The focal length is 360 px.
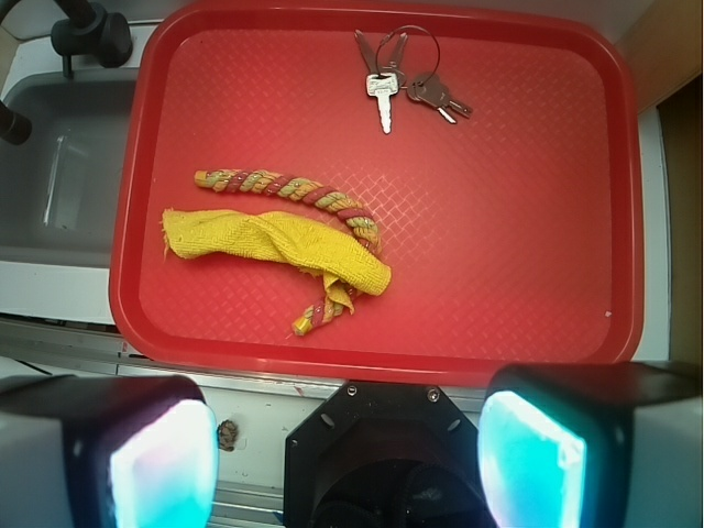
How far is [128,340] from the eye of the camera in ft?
0.905

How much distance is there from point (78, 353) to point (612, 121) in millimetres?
494

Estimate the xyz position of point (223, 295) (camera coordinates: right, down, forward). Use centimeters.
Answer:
(-8.7, 2.1, 28.6)

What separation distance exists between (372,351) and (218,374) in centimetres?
12.2

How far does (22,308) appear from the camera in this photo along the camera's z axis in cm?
30.0

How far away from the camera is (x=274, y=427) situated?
27.9cm

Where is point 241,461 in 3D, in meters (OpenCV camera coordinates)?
(-0.073, 0.150, 0.278)

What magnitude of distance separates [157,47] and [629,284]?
434mm

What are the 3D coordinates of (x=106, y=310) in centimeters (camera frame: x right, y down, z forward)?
(-19.2, 3.5, 29.7)

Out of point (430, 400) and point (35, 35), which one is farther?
point (35, 35)

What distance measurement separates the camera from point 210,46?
305mm

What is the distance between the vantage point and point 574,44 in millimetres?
290

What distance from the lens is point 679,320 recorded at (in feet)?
0.892

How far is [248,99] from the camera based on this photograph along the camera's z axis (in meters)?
0.300

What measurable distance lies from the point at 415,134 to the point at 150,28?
0.265 metres

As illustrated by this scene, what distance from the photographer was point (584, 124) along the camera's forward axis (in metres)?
0.290

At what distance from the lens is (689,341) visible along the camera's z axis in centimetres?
26.4

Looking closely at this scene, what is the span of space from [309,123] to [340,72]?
0.053 meters

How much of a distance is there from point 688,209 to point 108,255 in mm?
489
